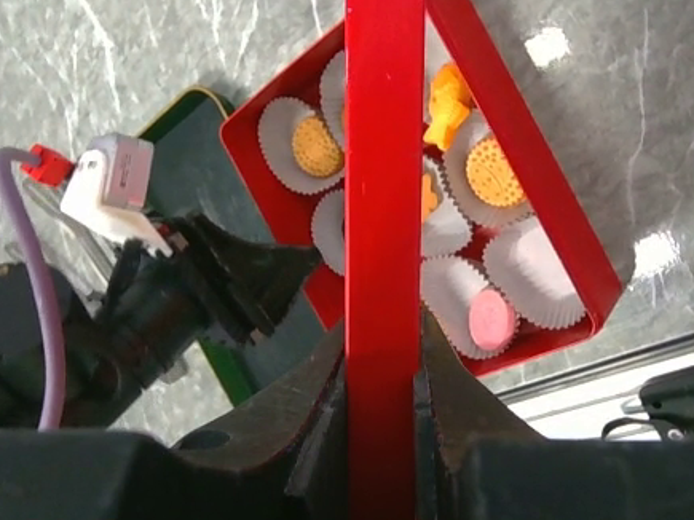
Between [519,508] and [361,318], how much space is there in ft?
0.23

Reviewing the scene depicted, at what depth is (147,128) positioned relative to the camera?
589mm

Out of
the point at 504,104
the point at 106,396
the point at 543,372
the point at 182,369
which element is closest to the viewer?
the point at 106,396

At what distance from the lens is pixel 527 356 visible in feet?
1.29

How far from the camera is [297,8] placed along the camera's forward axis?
18.90 inches

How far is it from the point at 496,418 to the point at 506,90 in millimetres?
345

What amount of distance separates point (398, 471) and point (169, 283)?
1.009 ft

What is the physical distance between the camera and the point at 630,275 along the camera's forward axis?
1.297 ft

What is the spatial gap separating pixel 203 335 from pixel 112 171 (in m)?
0.12

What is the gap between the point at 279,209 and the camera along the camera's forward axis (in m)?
0.50

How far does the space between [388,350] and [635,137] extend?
1.079 feet

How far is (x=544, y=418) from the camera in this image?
0.47 meters

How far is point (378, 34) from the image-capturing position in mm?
92

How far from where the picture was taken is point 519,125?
38.5 centimetres

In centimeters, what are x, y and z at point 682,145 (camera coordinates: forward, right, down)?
(35.3, 20.0, -6.8)

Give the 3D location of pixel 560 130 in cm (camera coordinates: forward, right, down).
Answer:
(39.3, 13.9, -8.4)

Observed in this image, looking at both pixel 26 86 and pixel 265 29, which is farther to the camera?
pixel 26 86

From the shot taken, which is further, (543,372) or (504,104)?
(543,372)

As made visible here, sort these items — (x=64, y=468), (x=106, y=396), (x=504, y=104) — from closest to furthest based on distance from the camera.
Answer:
(x=64, y=468)
(x=106, y=396)
(x=504, y=104)

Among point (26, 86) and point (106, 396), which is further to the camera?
point (26, 86)

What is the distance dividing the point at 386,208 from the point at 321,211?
0.40 meters

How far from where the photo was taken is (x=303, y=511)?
0.07 metres

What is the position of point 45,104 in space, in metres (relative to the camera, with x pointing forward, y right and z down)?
(0.704, -0.323, -0.168)
